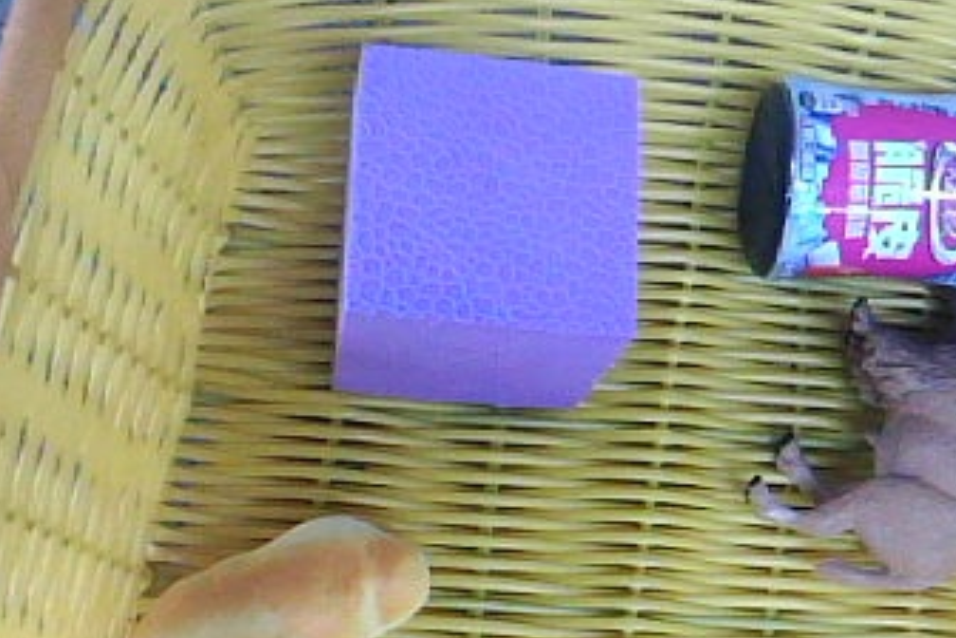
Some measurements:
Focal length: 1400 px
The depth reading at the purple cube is 287 millimetres.
